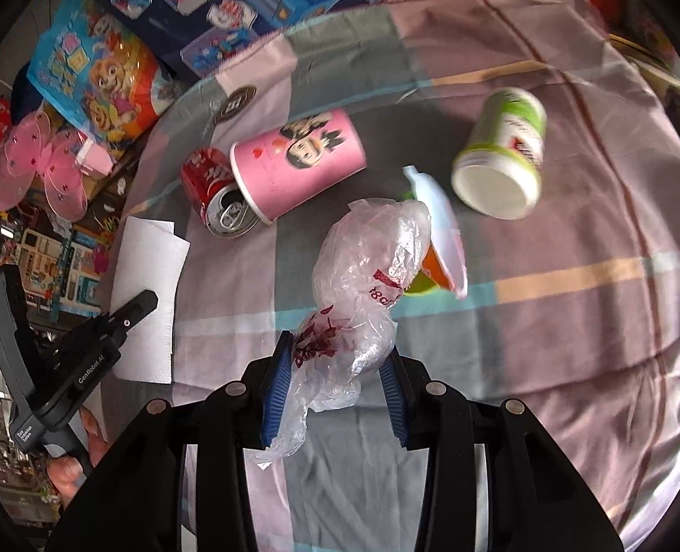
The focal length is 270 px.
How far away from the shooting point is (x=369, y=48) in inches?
9.69

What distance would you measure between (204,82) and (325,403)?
0.481 metres

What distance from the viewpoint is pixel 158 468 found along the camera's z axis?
0.132 ft

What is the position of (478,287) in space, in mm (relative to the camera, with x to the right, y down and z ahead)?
(88, 8, 157)

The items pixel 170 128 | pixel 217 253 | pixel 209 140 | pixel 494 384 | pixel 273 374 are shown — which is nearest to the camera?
pixel 273 374

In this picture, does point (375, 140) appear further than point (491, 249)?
Yes

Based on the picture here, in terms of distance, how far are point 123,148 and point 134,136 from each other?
63 mm

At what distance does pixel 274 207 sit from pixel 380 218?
0.108m

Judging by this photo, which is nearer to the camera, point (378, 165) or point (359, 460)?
point (359, 460)

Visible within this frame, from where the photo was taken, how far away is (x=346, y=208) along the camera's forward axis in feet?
0.668

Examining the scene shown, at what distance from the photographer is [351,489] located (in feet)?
0.487

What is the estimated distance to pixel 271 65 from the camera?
309mm

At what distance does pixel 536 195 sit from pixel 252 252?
0.220 m

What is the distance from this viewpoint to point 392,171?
197 millimetres

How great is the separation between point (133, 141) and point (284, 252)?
2.142 feet

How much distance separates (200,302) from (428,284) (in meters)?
0.207

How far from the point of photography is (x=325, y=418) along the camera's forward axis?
16.9 cm

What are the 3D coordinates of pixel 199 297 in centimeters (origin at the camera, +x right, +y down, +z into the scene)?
(-14.0, 2.2, 24.3)

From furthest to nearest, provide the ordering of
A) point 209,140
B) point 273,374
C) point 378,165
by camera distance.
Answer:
point 209,140, point 378,165, point 273,374

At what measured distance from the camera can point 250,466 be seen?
0.179m

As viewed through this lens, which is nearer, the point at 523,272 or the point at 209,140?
the point at 523,272

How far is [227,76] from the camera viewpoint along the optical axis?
12.52 inches

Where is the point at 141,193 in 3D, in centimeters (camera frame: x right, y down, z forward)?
(-36.6, -15.0, 38.3)
